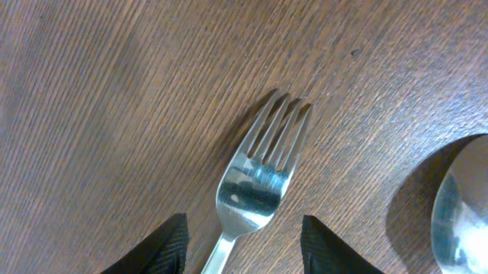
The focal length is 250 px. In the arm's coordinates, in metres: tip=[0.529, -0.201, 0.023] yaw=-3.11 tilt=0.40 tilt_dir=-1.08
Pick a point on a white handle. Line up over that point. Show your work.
White handle: pixel (219, 256)
Spot straight below the gripper: (250, 206)
Gap right in the image: about -0.017 m
Gap up in the image: about -0.029 m
Image right, in the arm's axes = (cos(yaw), sin(yaw)) = (cos(-3.11), sin(-3.11)) = (-1.000, -0.032)
Image up, in the arm's axes = (-sin(yaw), cos(yaw)) = (0.032, -1.000)
Move = gap right * image right + gap up * image up = -0.017 * (-1.000, -0.032) + (-0.029) * (0.032, -1.000) = (0.016, 0.030) m
Target = tip + move = (0.529, -0.201) + (0.016, 0.030) = (0.545, -0.171) m
Distance to move = sqrt(0.016^2 + 0.030^2) = 0.034 m
Lined up before the move (within 0.02 m)? 0.034 >= 0.02, so no
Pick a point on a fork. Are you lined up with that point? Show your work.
Fork: pixel (253, 186)
Spot straight below the gripper: (250, 206)
Gap right in the image: about 0.001 m
Gap up in the image: about 0.010 m
Image right, in the arm's axes = (cos(yaw), sin(yaw)) = (cos(-3.11), sin(-3.11)) = (-1.000, -0.032)
Image up, in the arm's axes = (-sin(yaw), cos(yaw)) = (0.032, -1.000)
Move = gap right * image right + gap up * image up = 0.001 * (-1.000, -0.032) + 0.010 * (0.032, -1.000) = (-0.001, -0.010) m
Target = tip + move = (0.529, -0.201) + (-0.001, -0.010) = (0.528, -0.211) m
Distance to move = sqrt((-0.001)^2 + (-0.010)^2) = 0.010 m
Lined up (within 0.02 m)? 0.010 < 0.02, so yes
